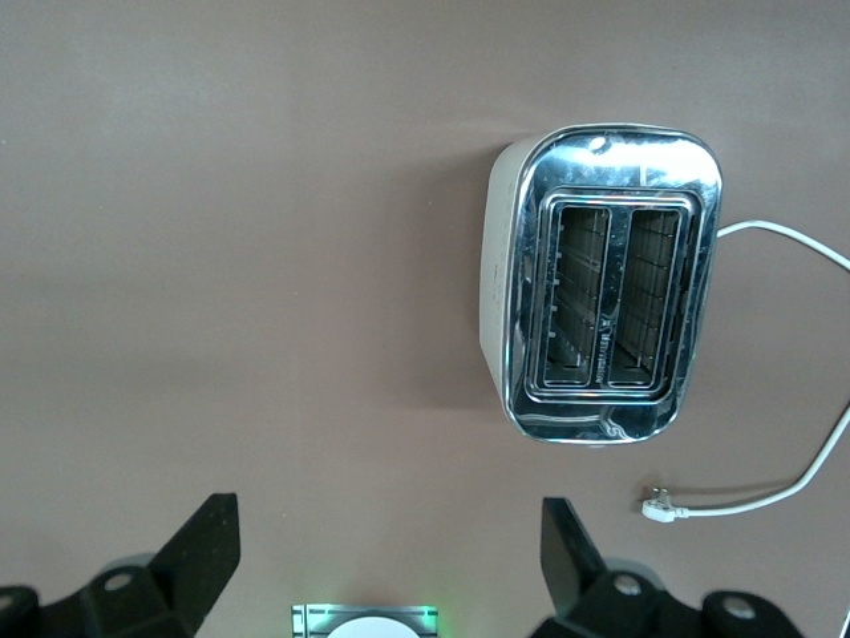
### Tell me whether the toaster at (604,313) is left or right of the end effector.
Right

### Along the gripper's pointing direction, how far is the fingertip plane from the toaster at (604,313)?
23.1 cm

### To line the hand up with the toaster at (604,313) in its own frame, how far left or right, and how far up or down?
Right 14.7 cm; up 3.9 cm

